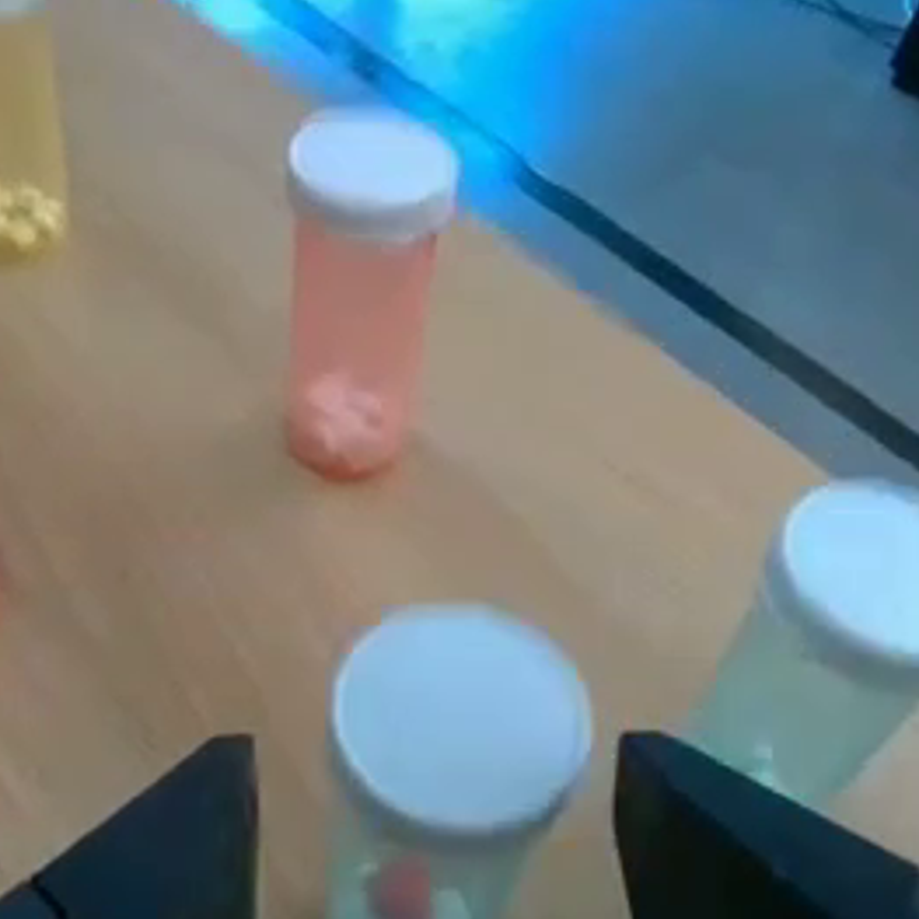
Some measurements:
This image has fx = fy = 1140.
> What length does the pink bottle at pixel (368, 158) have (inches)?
Roughly 2.5 in.
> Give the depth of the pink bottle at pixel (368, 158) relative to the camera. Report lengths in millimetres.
About 173 mm from the camera.
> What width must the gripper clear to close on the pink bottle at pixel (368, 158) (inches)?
Around 0.9 in, I'd say.
